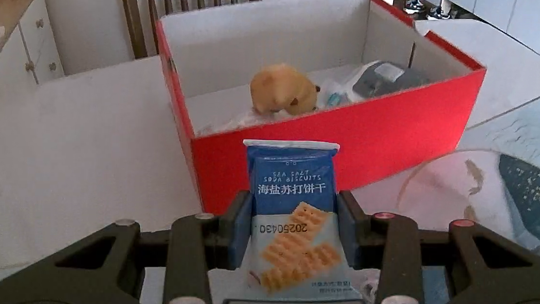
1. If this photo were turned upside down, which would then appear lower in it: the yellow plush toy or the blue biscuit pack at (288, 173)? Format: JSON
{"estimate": "the yellow plush toy"}
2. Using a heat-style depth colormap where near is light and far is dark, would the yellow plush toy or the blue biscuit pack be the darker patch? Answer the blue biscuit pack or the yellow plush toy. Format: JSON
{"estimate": "the yellow plush toy"}
